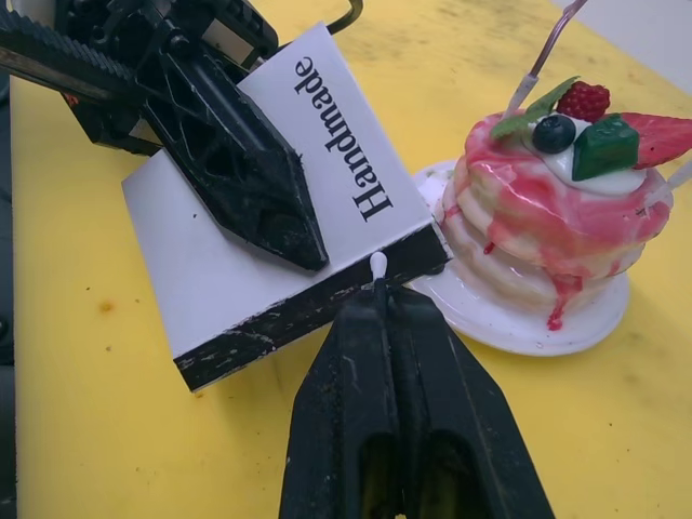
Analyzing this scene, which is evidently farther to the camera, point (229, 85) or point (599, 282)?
point (599, 282)

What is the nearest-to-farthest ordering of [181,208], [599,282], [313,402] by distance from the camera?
[313,402] → [181,208] → [599,282]

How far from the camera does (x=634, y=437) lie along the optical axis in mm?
178

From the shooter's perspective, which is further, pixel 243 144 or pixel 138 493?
pixel 138 493

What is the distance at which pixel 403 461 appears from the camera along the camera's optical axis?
62 millimetres

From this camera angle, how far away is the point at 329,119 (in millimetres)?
110

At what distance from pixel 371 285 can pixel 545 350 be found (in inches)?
4.40

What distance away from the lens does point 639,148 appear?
0.486 ft

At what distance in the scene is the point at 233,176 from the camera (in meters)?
0.108

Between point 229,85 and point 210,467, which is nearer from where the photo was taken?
point 229,85

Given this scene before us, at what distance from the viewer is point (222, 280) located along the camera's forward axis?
11.7cm

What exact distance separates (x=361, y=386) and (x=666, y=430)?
190 millimetres

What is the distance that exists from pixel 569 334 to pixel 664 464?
6.3 centimetres

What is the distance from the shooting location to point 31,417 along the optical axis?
0.488 feet

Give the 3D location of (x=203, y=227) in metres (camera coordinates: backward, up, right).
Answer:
(-0.122, 0.010, -0.042)

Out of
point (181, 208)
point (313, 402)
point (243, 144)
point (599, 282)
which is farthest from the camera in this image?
point (599, 282)

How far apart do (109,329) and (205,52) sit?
0.389 feet

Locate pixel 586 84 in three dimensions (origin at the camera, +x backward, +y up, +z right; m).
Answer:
(-0.155, 0.066, 0.089)

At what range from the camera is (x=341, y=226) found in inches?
4.14

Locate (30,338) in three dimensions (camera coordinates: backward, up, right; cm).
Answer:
(-16.5, -3.1, -12.5)

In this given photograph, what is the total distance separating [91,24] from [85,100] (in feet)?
0.071

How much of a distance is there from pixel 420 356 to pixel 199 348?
0.071 m

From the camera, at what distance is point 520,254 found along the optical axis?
0.161 m
